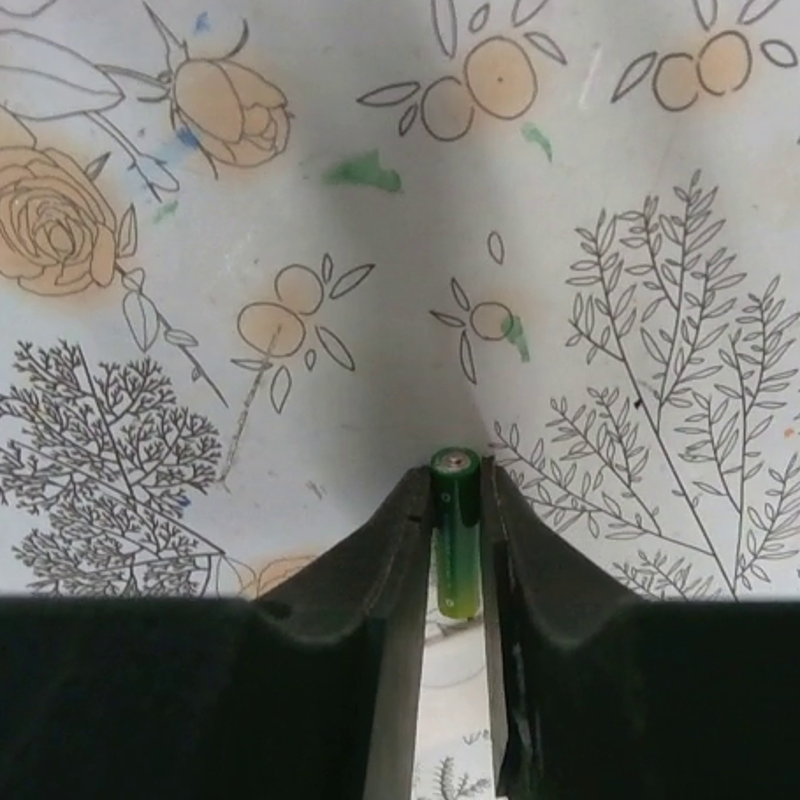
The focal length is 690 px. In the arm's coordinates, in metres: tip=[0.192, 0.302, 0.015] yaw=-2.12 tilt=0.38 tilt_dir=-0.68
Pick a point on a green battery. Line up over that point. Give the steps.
Green battery: at (454, 466)
Going straight down, the gripper lands at: (454, 479)
Offset right in the picture ≈ -0.001 m
Offset up in the picture ≈ 0.007 m
Picture right, in the arm's axes = (cos(yaw), sin(yaw)) = (cos(-2.12), sin(-2.12)) = (-0.522, -0.853)
Picture up, in the arm's axes = (-sin(yaw), cos(yaw)) = (0.853, -0.522)
Move = offset right · picture right + offset up · picture up = -0.001 · (-0.522, -0.853) + 0.007 · (0.853, -0.522) = (0.006, -0.003) m
Goal = tip + move = (0.192, 0.302) + (0.006, -0.003) = (0.198, 0.299) m
Length of the move = √(0.006² + (-0.003)²) = 0.007 m
Lined up to begin with (within 0.02 m)? 0.007 < 0.02, so yes
